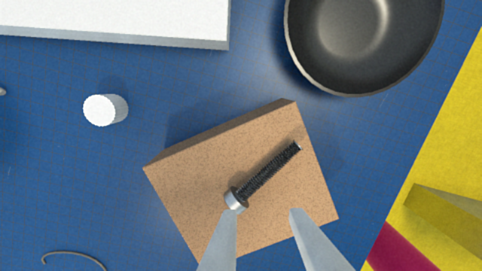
nearest to tool tip (the box at 232,164 vs the cap)	box
Tool tip up/down in camera frame to the bowl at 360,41	up
finger alignment to the spot at pixel 83,118 (centimeters)	left 18 and up 3
